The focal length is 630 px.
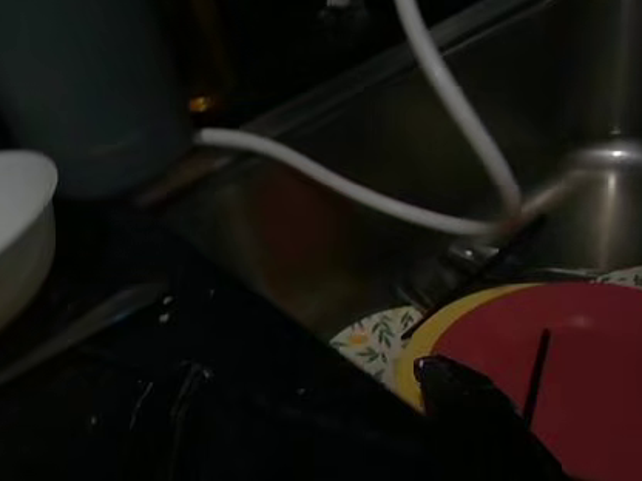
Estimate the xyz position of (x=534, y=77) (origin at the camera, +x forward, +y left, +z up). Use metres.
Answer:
(0.606, -0.200, 0.153)

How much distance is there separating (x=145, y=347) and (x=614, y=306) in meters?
0.377

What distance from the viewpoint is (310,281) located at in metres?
0.506

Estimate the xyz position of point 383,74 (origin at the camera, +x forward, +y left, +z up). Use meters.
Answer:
(0.509, -0.050, 0.133)

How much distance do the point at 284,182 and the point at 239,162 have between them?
3.9 centimetres

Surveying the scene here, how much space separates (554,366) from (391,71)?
260mm

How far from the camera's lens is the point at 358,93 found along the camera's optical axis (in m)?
0.500

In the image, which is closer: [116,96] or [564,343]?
[116,96]

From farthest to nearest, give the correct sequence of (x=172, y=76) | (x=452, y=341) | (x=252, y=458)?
1. (x=452, y=341)
2. (x=172, y=76)
3. (x=252, y=458)

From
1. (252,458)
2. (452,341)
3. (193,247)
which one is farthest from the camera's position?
(452,341)

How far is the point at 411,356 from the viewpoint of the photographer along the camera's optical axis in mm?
486

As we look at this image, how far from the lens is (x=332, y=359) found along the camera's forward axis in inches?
9.23

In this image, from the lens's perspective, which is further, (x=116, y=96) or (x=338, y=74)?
(x=338, y=74)

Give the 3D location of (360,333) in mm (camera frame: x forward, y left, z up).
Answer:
(540, -33, -81)

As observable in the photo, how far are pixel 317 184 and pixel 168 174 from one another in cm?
12.2

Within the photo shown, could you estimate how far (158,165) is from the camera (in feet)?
1.313

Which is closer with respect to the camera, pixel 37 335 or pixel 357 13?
pixel 37 335

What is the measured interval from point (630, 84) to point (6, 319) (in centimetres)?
59.2

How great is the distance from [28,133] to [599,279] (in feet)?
1.563

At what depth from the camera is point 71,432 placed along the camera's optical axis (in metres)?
0.225

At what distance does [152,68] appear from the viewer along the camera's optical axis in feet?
1.249

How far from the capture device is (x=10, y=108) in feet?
1.175

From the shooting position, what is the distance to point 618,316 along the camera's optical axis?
48.4 centimetres
